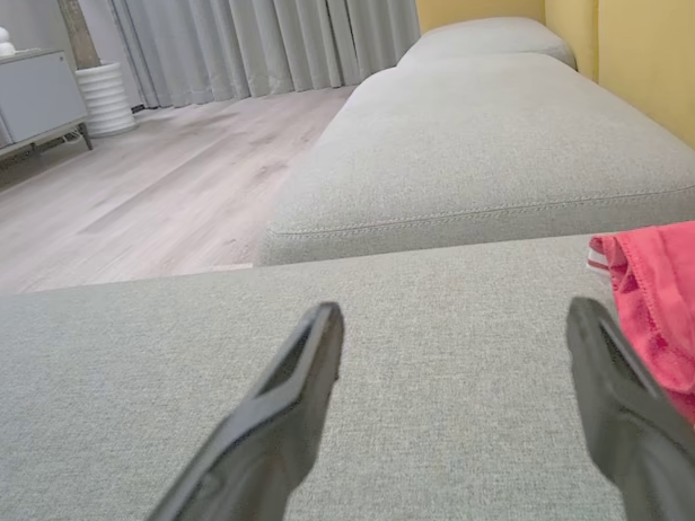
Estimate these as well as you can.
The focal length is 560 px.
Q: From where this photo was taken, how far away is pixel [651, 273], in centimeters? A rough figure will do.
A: 20 centimeters
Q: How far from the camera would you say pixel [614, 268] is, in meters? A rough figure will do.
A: 0.26 meters
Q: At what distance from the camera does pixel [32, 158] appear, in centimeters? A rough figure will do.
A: 312 centimeters
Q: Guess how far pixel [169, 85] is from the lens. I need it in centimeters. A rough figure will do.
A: 397 centimeters
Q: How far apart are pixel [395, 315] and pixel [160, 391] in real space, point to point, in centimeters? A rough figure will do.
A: 13 centimeters
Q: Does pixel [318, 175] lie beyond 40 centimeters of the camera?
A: yes
